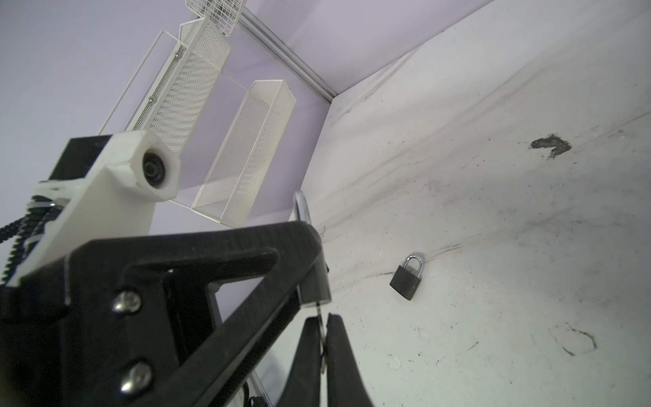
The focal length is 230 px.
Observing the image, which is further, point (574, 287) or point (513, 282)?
point (513, 282)

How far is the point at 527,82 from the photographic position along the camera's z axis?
27.8 cm

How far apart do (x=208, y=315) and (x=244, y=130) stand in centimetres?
54.1

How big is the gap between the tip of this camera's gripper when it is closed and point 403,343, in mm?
231

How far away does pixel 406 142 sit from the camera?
0.398 metres

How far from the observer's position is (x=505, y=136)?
273mm

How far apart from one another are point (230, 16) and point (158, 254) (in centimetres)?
55.6

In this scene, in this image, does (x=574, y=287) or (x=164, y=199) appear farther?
(x=574, y=287)

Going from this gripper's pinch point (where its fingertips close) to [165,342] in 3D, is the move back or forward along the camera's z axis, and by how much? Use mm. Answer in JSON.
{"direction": "back", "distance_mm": 20}

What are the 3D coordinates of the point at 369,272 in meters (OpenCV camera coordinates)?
(0.073, 0.108, 0.350)

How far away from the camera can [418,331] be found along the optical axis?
263 millimetres

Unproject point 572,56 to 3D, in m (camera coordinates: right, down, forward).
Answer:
(0.276, -0.144, 0.251)

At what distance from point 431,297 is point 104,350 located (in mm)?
286

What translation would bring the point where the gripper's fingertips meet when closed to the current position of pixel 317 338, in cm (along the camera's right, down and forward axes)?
(-0.1, -0.5, -1.5)

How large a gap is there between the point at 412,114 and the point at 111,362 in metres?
0.457

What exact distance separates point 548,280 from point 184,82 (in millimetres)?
570

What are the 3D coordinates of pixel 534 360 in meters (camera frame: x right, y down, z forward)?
(0.174, 0.124, 0.186)

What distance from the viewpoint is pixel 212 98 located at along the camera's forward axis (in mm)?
562

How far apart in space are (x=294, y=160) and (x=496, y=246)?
55.6 cm

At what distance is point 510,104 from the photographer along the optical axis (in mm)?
284

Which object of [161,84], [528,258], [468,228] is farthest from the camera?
[161,84]

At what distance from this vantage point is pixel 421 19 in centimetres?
46.4

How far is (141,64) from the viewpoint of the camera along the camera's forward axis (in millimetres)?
480

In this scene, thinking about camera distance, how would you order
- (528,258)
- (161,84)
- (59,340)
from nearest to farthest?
(59,340) → (528,258) → (161,84)

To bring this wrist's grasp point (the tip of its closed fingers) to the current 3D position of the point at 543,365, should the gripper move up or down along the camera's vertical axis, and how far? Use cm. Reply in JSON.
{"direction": "down", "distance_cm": 7.5}

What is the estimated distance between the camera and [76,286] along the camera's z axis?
6.9 cm
